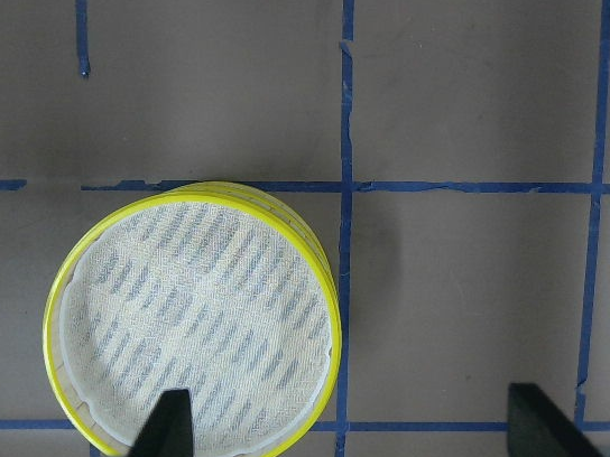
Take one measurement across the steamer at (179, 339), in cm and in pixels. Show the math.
Real size ≈ 22.6 cm
Edges: (50, 379), (336, 291)
Size in pixels = sqrt((336 - 50)^2 + (379 - 291)^2) = 299 px
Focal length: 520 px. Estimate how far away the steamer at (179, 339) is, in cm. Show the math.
Distance from the camera = focal length * real size / size in pixels = 520 * 22.6 / 299 = 39.3 cm
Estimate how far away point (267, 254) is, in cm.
40.8
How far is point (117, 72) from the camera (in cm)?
47.4
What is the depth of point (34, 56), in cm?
47.2
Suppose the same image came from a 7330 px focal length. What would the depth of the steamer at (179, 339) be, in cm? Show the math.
Distance from the camera = focal length * real size / size in pixels = 7330 * 22.6 / 299 = 554.0 cm
